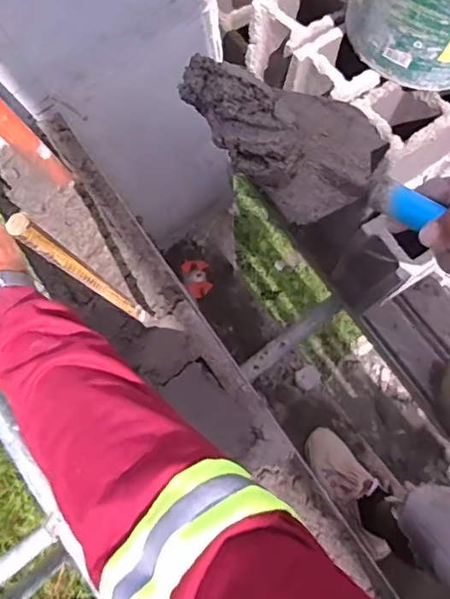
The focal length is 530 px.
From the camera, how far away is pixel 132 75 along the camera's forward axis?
718 millimetres

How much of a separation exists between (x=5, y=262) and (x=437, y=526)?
73.6cm

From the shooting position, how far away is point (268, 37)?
94.1 centimetres

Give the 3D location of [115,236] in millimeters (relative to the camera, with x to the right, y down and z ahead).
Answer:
(-125, -76, 609)

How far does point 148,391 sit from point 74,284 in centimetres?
23.6

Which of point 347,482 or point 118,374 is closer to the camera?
point 118,374

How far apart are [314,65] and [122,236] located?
49.4 centimetres

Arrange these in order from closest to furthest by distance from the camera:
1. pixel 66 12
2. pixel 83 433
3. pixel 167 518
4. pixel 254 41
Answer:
pixel 167 518 → pixel 83 433 → pixel 66 12 → pixel 254 41

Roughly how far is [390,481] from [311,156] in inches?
47.41

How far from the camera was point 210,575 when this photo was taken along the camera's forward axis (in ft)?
0.935

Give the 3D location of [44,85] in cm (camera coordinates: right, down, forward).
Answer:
(-22.4, -26.6, 62.5)

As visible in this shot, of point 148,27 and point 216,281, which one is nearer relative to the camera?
point 148,27

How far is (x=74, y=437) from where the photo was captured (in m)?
0.367

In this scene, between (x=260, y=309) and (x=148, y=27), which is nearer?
(x=148, y=27)

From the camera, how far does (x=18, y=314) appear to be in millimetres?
446

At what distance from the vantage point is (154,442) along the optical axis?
1.194 ft

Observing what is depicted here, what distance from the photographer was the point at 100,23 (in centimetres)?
59.2

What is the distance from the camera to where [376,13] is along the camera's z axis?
75.0 cm

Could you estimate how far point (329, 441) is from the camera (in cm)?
142.5

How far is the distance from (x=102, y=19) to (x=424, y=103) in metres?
0.563

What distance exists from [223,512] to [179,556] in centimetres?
3.0

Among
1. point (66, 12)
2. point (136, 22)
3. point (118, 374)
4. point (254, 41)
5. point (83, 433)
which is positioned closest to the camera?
point (83, 433)

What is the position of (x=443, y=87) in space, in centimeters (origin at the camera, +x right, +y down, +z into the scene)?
(36.7, -35.7, 83.7)
